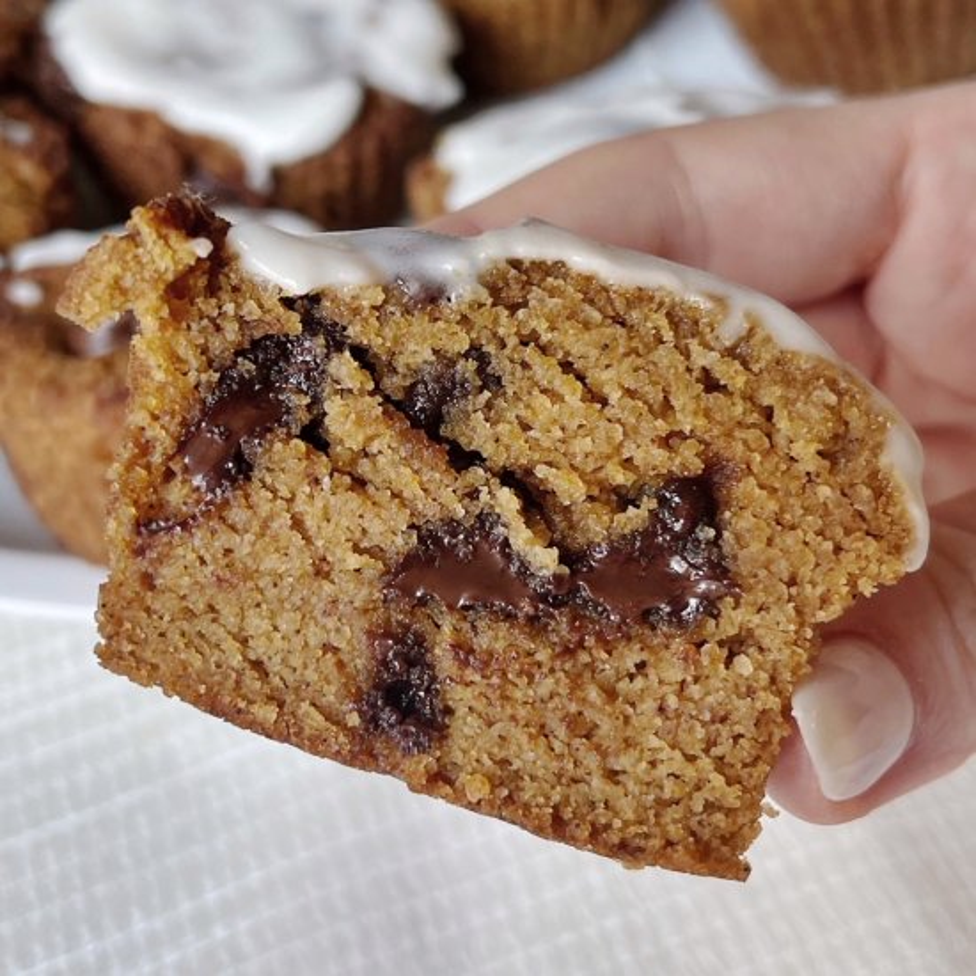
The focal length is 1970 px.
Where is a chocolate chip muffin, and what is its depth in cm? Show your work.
Pixel: (488, 517)
Endpoints: (62, 304), (843, 609)
Size in the image = sqrt((843 - 62)^2 + (609 - 304)^2) = 838 px
Physical size ≈ 6.5 cm
Distance = focal length * physical size / size in the image = 1970 * 6.5 / 838 = 15.3 cm
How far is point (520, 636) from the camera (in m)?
0.15
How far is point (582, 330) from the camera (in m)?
0.15
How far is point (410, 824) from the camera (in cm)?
19.8
